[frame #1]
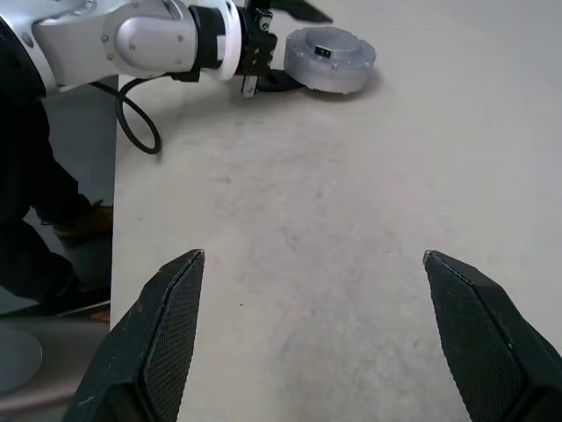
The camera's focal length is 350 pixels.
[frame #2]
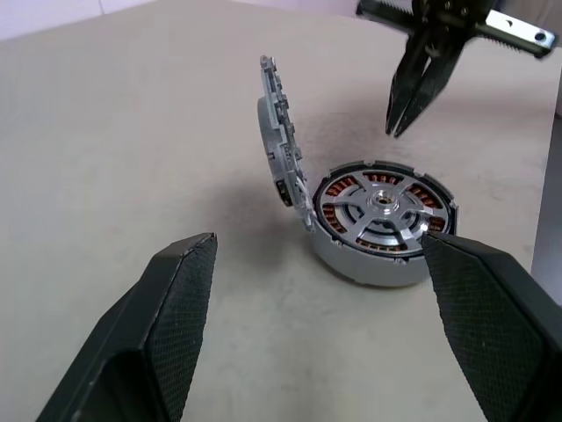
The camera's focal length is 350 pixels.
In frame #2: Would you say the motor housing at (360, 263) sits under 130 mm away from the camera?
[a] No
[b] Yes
[a] No
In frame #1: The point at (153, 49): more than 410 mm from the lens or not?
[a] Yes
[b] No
[b] No
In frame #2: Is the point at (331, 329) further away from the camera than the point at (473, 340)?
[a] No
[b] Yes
[b] Yes
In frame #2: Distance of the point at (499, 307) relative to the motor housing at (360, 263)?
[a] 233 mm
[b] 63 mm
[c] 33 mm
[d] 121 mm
[d] 121 mm
